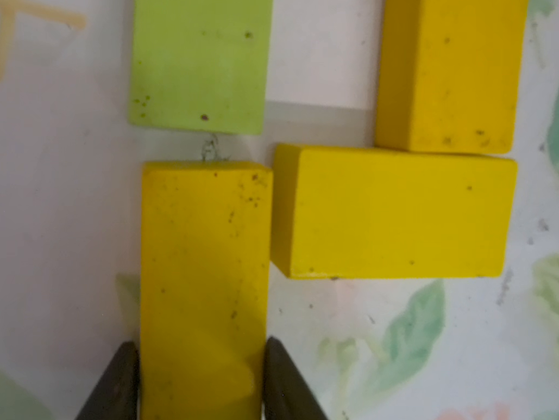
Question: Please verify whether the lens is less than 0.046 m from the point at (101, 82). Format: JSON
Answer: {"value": false}

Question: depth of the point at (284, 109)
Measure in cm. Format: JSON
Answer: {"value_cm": 9.7}

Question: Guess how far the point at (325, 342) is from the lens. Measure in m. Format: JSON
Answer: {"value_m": 0.118}

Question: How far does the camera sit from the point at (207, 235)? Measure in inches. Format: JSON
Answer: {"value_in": 3.2}

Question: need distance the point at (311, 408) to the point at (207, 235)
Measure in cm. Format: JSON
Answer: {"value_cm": 3.7}

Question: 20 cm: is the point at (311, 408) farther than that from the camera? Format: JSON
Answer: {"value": false}

